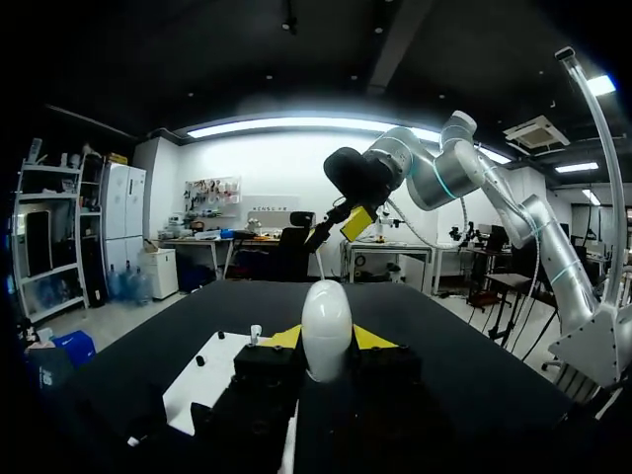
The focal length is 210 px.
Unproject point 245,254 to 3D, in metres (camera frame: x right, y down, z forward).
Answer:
(-1.065, 0.069, 2.458)

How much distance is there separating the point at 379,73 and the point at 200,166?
3155 millimetres

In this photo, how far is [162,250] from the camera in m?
2.071

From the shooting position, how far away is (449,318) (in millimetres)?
407

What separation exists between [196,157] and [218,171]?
65.4 cm

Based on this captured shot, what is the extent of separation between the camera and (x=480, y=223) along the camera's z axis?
310.1 cm

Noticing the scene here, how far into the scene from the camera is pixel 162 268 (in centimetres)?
196.8

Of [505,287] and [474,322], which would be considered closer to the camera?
[505,287]

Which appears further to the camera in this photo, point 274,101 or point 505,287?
point 274,101

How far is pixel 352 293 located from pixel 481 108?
13.384 feet

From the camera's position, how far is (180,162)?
2.898 meters

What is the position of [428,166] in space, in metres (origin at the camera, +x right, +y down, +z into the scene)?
(0.201, -0.170, 0.374)

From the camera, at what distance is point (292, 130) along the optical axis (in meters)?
2.962

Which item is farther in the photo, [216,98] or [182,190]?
[182,190]

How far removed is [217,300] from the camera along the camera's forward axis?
47.6 centimetres

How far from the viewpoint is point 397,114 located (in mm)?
2522

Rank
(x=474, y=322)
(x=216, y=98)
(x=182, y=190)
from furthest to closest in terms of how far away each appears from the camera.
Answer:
1. (x=182, y=190)
2. (x=216, y=98)
3. (x=474, y=322)

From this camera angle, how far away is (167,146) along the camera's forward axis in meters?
2.536

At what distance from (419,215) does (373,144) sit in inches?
116.40

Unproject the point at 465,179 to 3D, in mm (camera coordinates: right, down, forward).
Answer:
(260, -134, 325)

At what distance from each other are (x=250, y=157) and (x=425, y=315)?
3.366 m

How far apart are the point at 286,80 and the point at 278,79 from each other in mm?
125

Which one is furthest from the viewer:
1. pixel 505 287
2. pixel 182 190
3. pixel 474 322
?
pixel 182 190
